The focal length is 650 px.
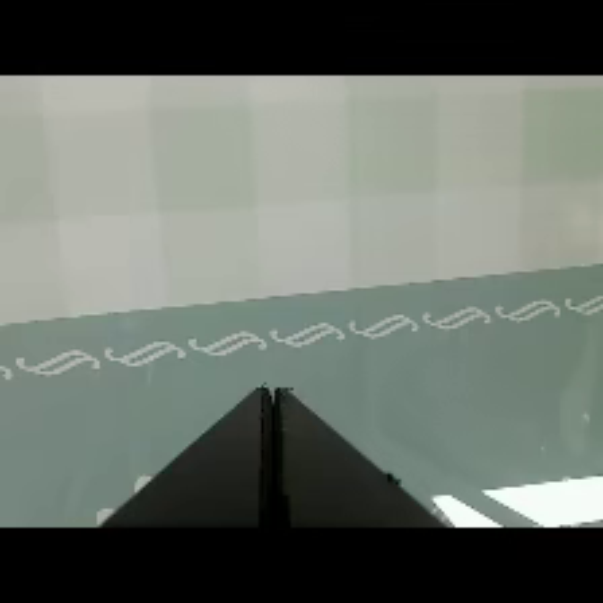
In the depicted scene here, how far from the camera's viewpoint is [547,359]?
305 mm

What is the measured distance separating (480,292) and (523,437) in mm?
78

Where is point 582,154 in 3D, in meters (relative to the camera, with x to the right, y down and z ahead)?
(0.132, -0.069, 0.284)

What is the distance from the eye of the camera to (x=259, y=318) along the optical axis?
0.274 m

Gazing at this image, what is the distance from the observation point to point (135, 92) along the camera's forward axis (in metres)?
0.242

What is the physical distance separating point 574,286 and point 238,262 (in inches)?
6.17

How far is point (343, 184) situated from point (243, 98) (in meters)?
0.053

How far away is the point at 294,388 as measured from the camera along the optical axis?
0.935ft

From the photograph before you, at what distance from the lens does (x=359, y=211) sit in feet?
0.889

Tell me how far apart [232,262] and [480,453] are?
152 mm

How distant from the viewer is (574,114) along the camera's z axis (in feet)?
0.914

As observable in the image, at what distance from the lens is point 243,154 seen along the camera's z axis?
256 mm

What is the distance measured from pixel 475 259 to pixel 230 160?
116 millimetres

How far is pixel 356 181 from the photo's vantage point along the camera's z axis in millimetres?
268

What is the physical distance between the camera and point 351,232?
0.894ft

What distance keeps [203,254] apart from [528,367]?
0.530ft

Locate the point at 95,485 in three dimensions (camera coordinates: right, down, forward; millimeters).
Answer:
(-79, 75, 277)

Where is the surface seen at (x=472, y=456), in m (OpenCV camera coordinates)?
(0.092, 0.069, 0.310)
